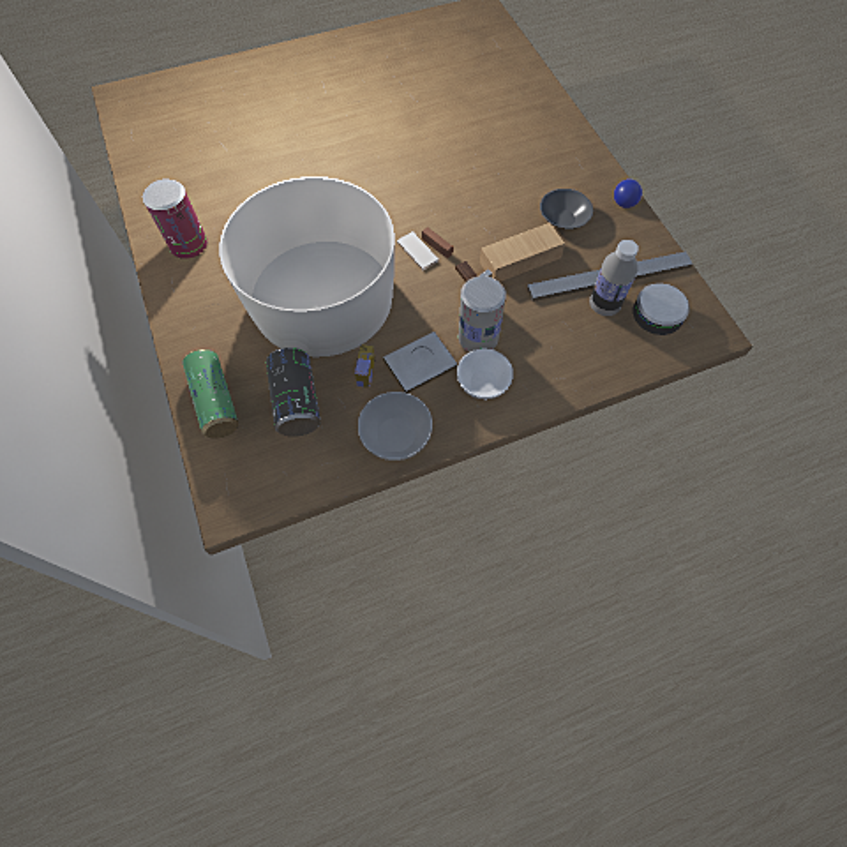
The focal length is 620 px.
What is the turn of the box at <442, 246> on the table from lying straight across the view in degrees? 45
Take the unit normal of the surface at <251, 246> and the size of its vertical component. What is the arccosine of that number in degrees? 85
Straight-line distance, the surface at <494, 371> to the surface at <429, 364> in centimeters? 10
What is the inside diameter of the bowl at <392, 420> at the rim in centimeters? 11
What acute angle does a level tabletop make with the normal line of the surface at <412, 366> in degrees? 83
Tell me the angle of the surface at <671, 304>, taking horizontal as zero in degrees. 0
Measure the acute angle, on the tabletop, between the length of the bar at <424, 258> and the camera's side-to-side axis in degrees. 54
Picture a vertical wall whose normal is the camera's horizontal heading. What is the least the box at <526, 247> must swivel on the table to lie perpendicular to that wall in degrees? 67
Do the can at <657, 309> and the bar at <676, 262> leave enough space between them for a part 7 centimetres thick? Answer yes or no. No
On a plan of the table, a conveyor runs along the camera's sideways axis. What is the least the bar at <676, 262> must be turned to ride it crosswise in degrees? 77
